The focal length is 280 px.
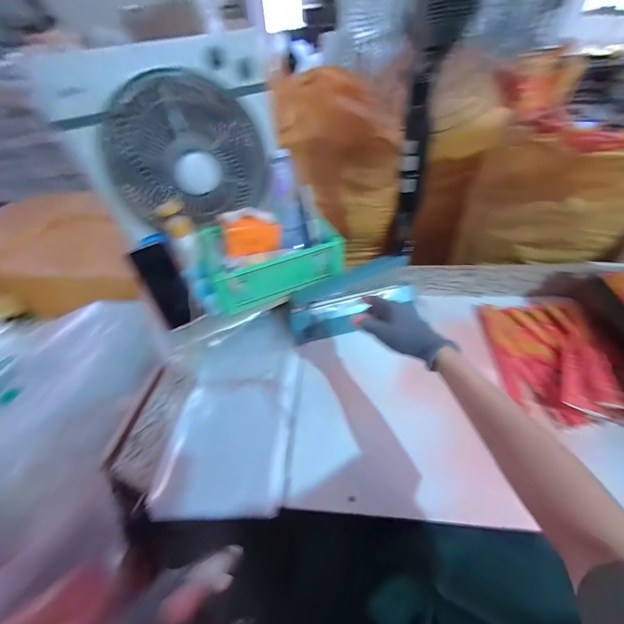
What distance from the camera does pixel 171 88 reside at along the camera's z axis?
21.48 inches

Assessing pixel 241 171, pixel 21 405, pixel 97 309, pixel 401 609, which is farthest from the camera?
pixel 97 309

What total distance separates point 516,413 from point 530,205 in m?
0.601

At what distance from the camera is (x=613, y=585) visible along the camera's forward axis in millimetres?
188

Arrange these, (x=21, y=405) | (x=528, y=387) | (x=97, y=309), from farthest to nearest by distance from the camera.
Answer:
(x=97, y=309), (x=21, y=405), (x=528, y=387)

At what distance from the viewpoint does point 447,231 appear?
0.938 metres

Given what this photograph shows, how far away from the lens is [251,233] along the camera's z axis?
0.604 metres

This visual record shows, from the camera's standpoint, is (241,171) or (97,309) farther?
(97,309)

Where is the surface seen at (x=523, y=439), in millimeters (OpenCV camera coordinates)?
(196, 118, 262)

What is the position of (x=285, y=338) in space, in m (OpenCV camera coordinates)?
(-0.060, 0.060, 0.633)

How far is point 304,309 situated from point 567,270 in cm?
61.1

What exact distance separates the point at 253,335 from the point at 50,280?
53.95 inches

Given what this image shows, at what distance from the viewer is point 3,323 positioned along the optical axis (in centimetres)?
115.2

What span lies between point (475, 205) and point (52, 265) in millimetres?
1820

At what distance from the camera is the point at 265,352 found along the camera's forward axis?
0.624 meters

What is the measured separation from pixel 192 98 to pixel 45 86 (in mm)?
239

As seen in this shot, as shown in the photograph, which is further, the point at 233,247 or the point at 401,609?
the point at 233,247

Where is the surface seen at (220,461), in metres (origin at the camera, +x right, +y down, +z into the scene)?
(-0.165, 0.270, 0.511)

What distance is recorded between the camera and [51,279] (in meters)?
1.373

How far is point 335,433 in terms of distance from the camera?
0.518 metres

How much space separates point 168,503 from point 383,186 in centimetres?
98.2

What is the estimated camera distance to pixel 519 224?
687 millimetres

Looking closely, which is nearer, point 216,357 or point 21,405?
point 216,357
